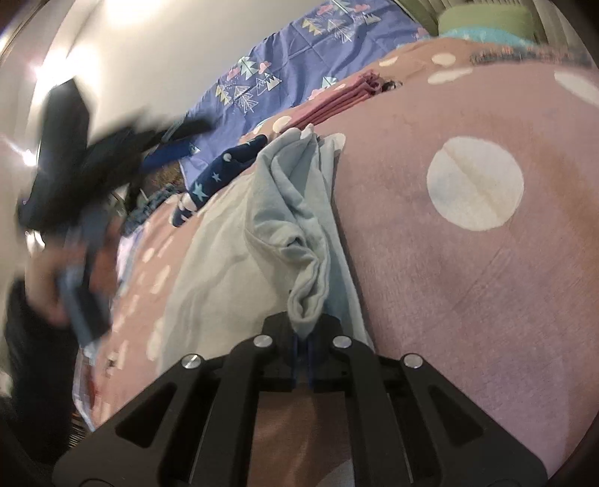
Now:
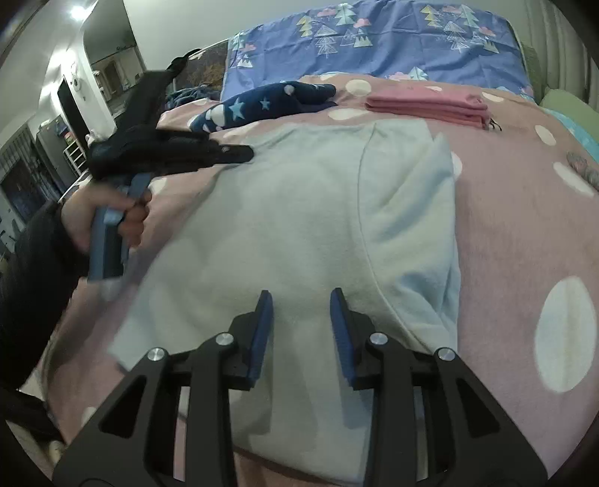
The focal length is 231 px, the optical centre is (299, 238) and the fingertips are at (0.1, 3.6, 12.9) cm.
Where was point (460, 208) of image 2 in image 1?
[339, 167]
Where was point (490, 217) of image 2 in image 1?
[363, 158]
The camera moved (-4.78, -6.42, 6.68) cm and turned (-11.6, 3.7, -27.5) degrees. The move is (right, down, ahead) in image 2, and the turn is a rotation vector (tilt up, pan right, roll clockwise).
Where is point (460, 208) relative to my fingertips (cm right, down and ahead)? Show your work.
Same point in image 1: (339, 167)
Lens distortion: too large to triangulate
Depth by eye ≈ 12.9 cm
Right of the camera ≈ 11.0 cm
Down from the camera ≈ -2.1 cm
From the fingertips = (right, down, depth) - fingertips = (11.0, -2.1, 12.9) - (0.1, 3.6, 12.9) = (10.9, -5.7, 0.0) cm
Is that point where the fingertips would close? no
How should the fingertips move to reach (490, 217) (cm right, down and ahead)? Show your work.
Same point in image 1: (363, 158)
Lens distortion: too large to triangulate
Depth by eye ≈ 11.6 cm
Right of the camera ≈ 13.0 cm
Down from the camera ≈ -1.4 cm
From the fingertips = (right, down, depth) - fingertips = (13.0, -1.4, 11.6) - (0.1, 3.6, 12.9) = (12.9, -5.0, -1.3) cm
Is that point where the fingertips would close? no
